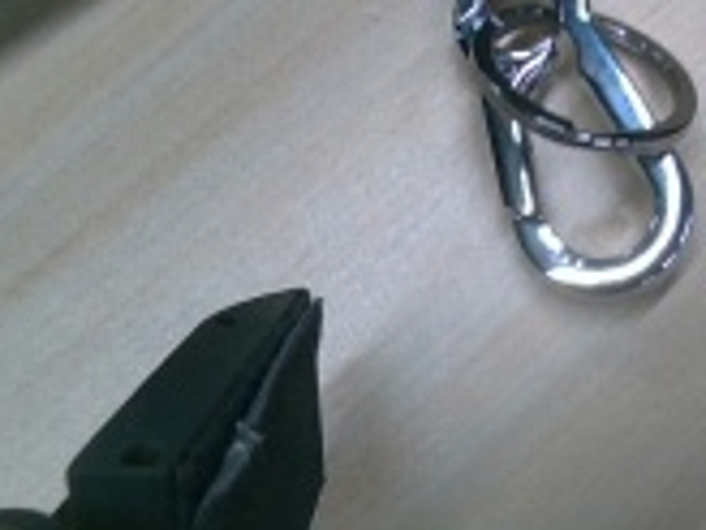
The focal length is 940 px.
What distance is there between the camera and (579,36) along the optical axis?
12.4cm

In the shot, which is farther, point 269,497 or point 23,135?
point 23,135

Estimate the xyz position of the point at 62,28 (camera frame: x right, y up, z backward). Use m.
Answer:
(-0.039, 0.032, -0.138)

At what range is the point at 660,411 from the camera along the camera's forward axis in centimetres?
11.7

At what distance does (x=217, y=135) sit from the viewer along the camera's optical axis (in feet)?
0.433

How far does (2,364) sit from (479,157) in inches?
2.64

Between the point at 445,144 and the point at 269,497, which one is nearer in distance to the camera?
the point at 269,497

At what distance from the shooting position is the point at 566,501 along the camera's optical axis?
0.381ft

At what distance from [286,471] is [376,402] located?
3.5 centimetres

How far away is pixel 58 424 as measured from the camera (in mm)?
125

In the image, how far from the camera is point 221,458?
0.246 feet

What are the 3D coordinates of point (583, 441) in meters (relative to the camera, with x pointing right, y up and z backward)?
(0.030, -0.023, -0.118)

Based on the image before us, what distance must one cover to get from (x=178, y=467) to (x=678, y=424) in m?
0.073

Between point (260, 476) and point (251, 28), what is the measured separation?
7.5 cm

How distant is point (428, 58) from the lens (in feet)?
0.431

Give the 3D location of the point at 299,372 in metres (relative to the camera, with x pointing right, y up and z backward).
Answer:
(-0.005, -0.010, -0.092)

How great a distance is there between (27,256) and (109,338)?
0.016m

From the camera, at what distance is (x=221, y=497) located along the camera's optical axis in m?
0.073

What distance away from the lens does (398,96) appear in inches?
5.15

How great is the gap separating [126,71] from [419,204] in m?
0.044
